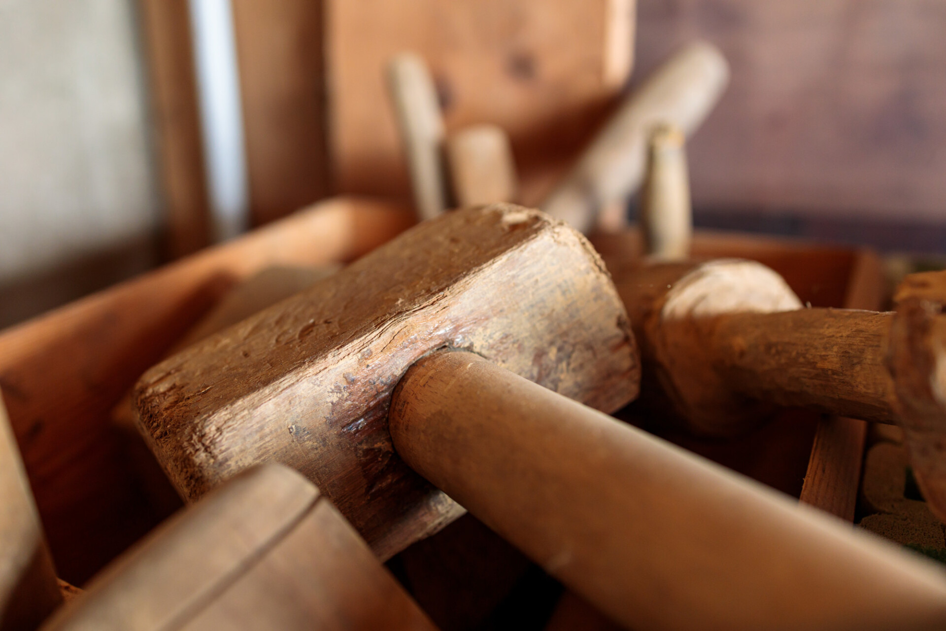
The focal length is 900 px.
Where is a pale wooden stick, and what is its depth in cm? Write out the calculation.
Position in the image: (632, 128)
Edge pixels: (558, 217), (717, 50)
Apparent span = √((717 - 558)² + (217 - 50)²) = 231 px
Actual span ≈ 11.5 cm
Depth = focal length · actual span / apparent span = 900 · 11.5 / 231 = 44.8 cm
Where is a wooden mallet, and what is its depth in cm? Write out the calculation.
Position in the image: (370, 345)
Edge pixels: (154, 451), (608, 277)
Apparent span = √((608 - 154)² + (451 - 277)²) = 486 px
Actual span ≈ 13.8 cm
Depth = focal length · actual span / apparent span = 900 · 13.8 / 486 = 25.6 cm
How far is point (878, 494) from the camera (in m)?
0.290
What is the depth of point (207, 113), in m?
0.610
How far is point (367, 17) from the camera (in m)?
0.539
